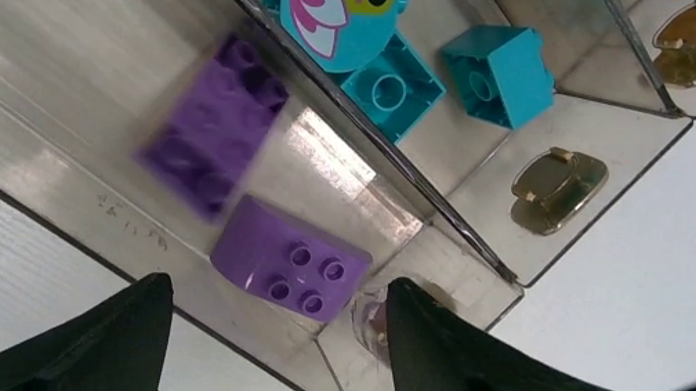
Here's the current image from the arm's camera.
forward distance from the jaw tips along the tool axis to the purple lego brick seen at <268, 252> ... 0.039 m
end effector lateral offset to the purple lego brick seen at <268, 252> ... 0.005 m to the left
